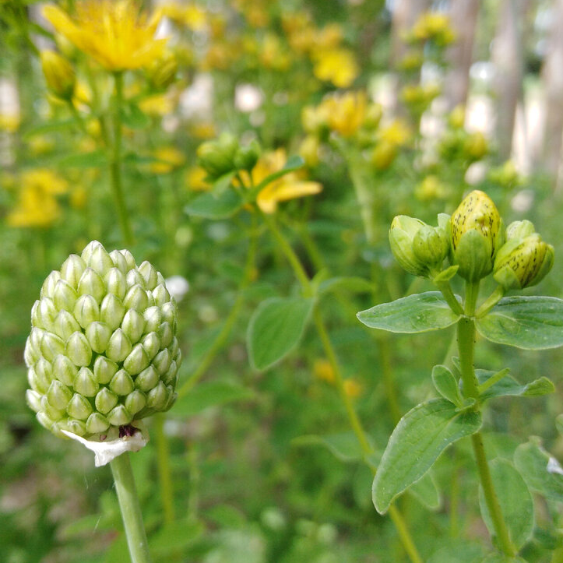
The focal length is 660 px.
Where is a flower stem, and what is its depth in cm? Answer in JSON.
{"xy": [353, 417], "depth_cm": 13.1}
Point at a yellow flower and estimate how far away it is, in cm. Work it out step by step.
Location: (110, 32)
Endpoints: (43, 11), (164, 48)
Size in pixels = sqrt((164 - 43)**2 + (48 - 11)**2) = 127 px
Physical size ~ 3.0 cm
Distance from the camera = focal length * physical size / size in pixels = 660 * 3.0 / 127 = 15.6 cm
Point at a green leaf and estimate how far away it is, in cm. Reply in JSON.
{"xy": [540, 321], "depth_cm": 8.8}
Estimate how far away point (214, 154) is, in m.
0.14
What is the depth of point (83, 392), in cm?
8.7
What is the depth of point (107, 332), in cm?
8.9
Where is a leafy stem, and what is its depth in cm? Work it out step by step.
Location: (476, 437)
Endpoints: (469, 282), (506, 554)
Size in pixels = sqrt((506 - 469)**2 + (554 - 282)**2) = 275 px
Physical size ~ 3.8 cm
Distance from the camera = focal length * physical size / size in pixels = 660 * 3.8 / 275 = 9.1 cm
